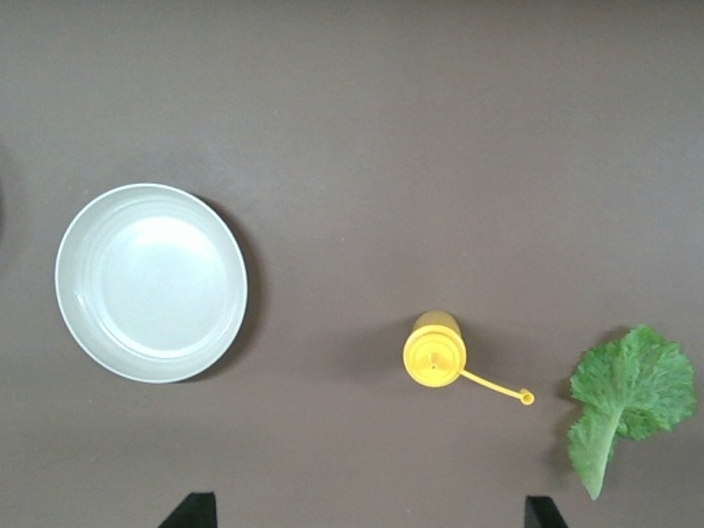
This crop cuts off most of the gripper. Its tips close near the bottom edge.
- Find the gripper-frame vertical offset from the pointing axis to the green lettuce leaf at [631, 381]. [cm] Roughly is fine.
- 4 centimetres down.
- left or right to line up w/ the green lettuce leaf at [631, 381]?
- Right.
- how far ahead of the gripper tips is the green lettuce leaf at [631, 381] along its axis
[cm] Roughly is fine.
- Approx. 34 centimetres.
